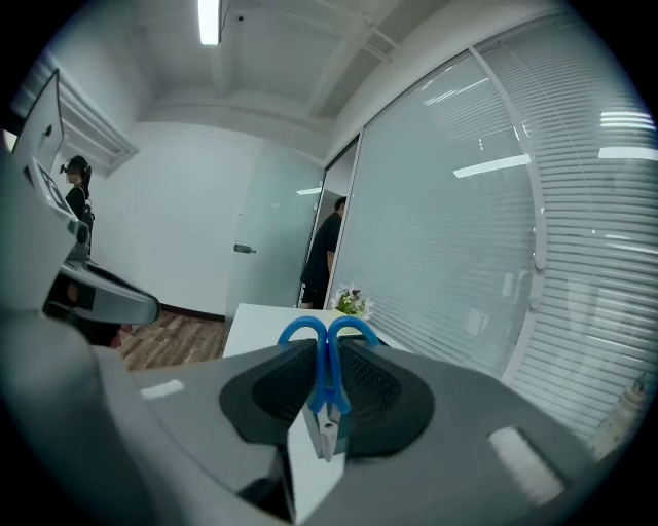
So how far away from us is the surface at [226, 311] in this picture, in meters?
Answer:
~1.668 meters
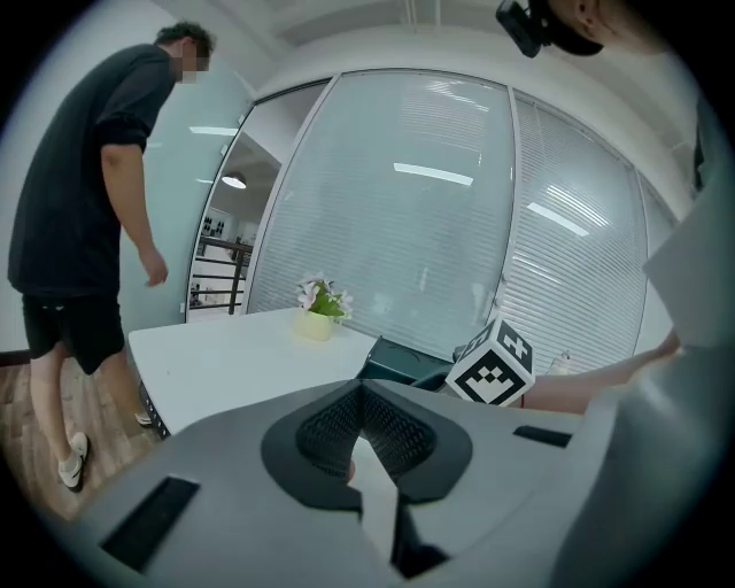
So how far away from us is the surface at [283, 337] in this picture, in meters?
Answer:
~0.456 meters
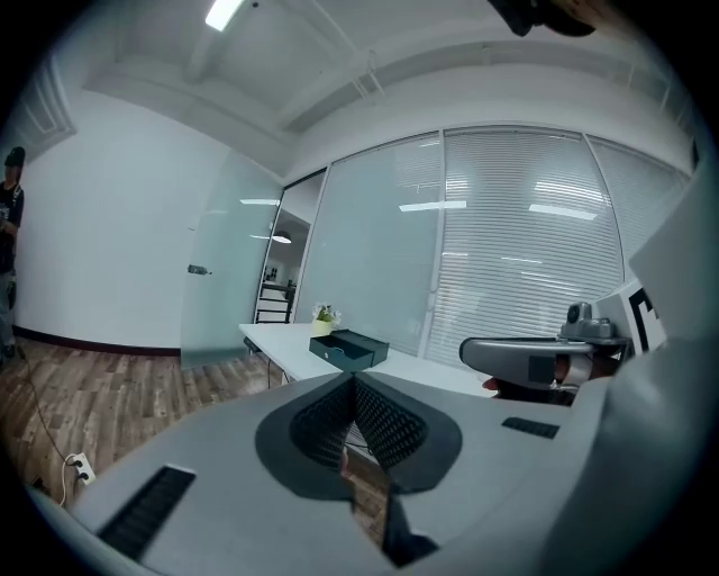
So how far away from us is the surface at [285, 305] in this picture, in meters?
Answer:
~2.845 meters
